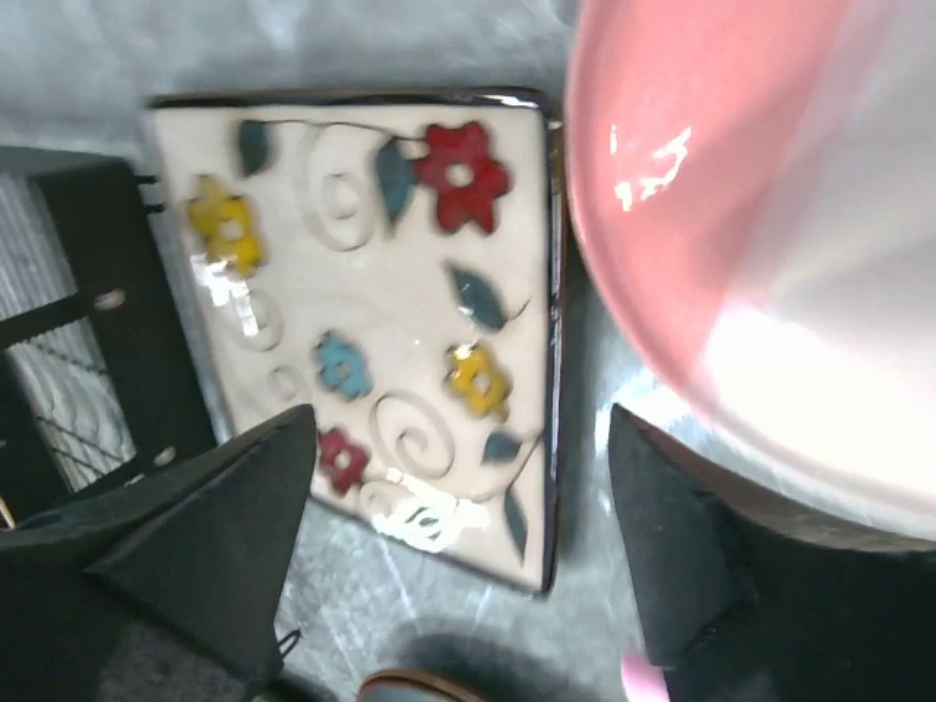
In the frame, the glossy pink plate located at <752, 139> relative to the flower-painted cream square plate located at <372, 240> is on the right.
toward the glossy pink plate located at <752, 139>, the camera-relative depth direction for the flower-painted cream square plate located at <372, 240>: closer
